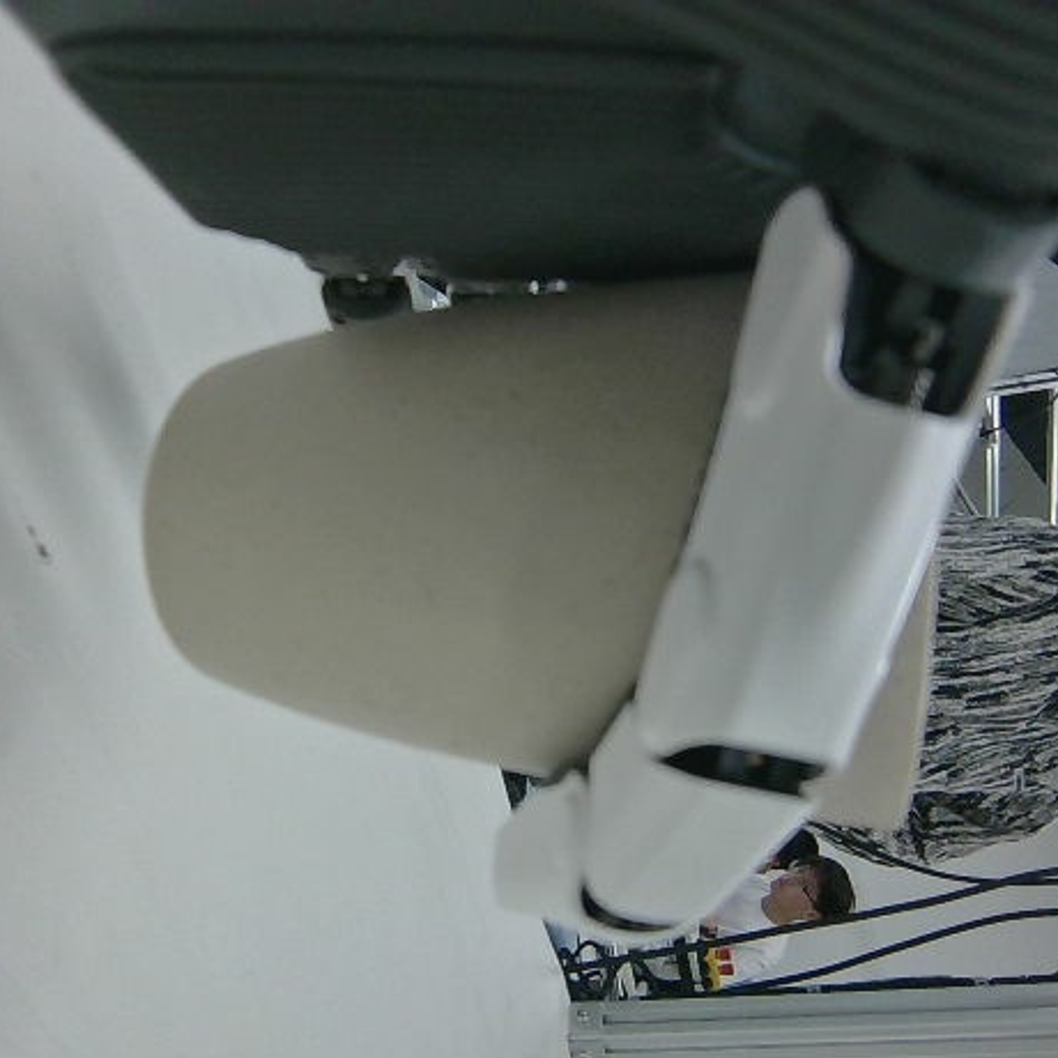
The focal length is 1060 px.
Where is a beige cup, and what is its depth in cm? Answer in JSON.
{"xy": [442, 555], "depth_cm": 12.2}
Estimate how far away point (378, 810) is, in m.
0.451
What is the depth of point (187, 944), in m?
0.290
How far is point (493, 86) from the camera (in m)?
0.087
